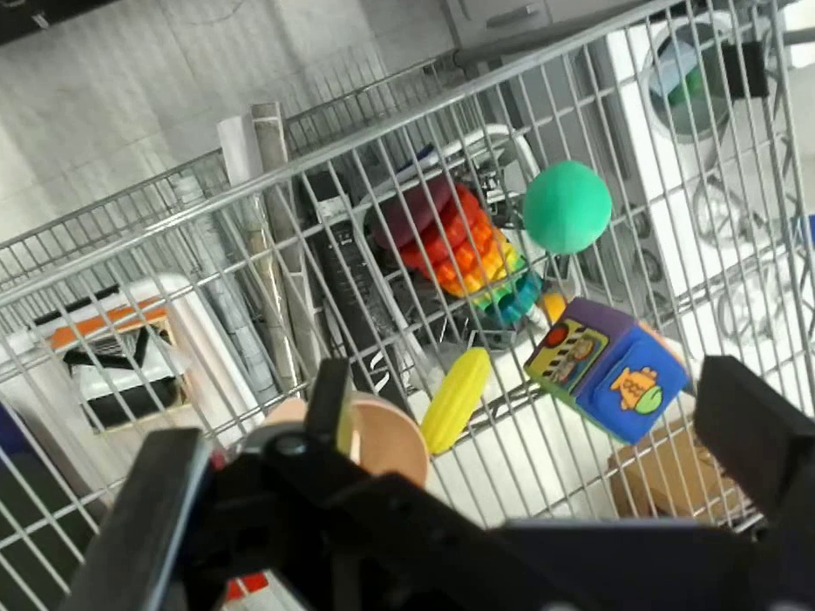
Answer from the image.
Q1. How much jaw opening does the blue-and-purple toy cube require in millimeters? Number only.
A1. 80

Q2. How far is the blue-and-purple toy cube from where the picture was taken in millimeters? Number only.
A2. 481

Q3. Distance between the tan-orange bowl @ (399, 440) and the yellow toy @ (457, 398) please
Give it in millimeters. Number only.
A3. 56

